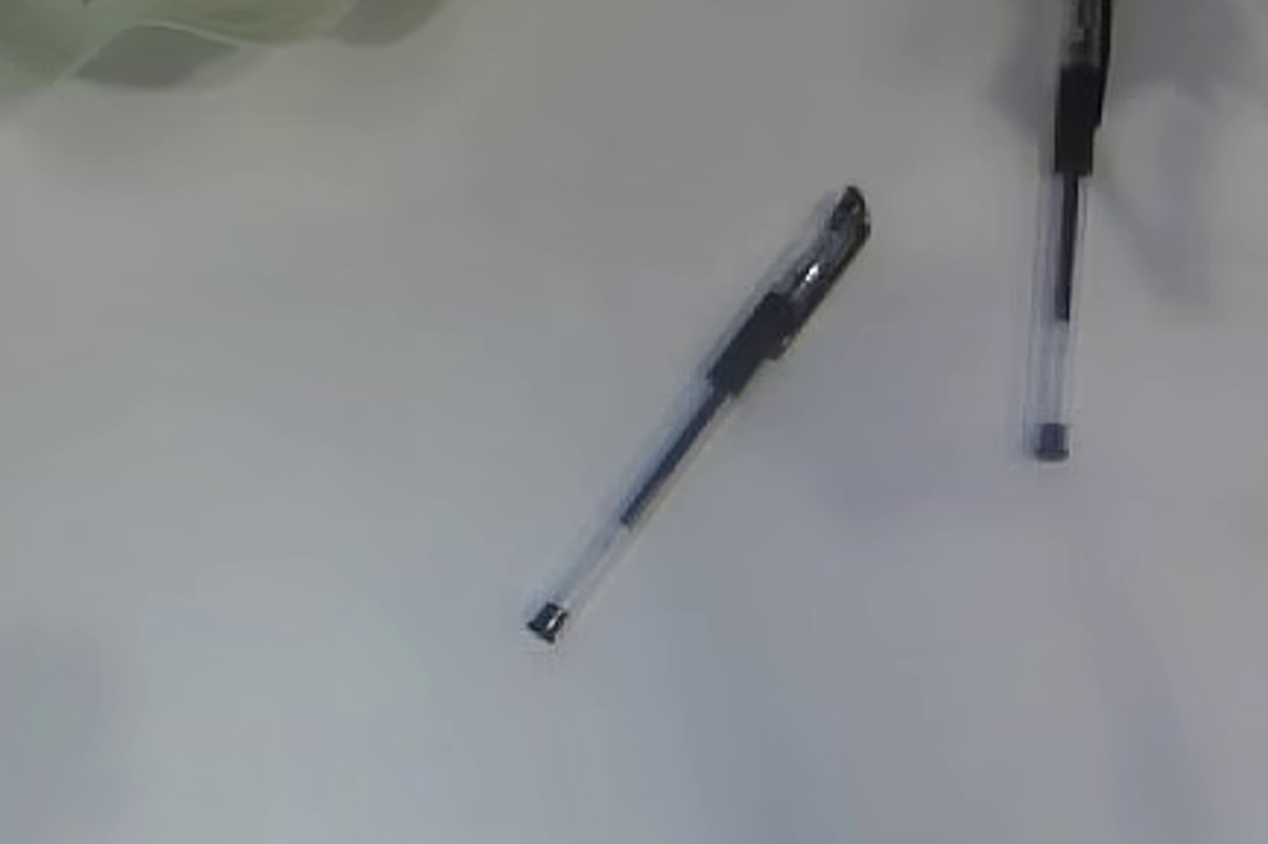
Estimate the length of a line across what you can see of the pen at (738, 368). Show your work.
Physical size ≈ 14.8 cm
Edge pixels: (535, 631), (866, 204)
Apparent size = sqrt((866 - 535)^2 + (631 - 204)^2) = 540 px
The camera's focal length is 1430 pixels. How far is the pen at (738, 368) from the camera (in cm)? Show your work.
Depth = focal length * physical size / apparent size = 1430 * 14.8 / 540 = 39.2 cm
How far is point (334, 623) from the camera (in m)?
0.369
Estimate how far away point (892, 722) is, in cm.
37.8
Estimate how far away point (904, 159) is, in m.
0.406
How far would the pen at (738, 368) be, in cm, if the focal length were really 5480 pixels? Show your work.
Depth = focal length * physical size / apparent size = 5480 * 14.8 / 540 = 150.2 cm
